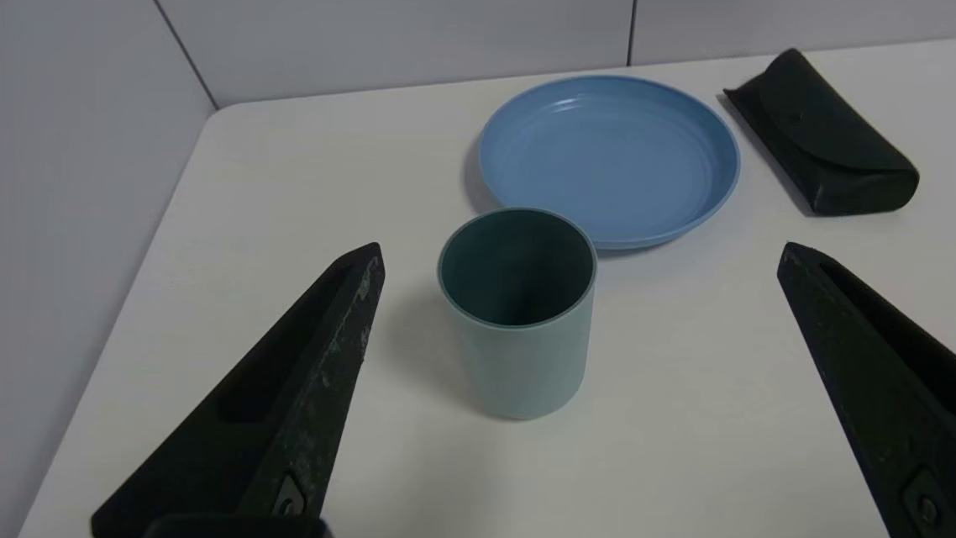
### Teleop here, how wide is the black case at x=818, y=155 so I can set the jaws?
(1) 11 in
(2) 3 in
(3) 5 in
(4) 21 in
(2)

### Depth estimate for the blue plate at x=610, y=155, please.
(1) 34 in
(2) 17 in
(2)

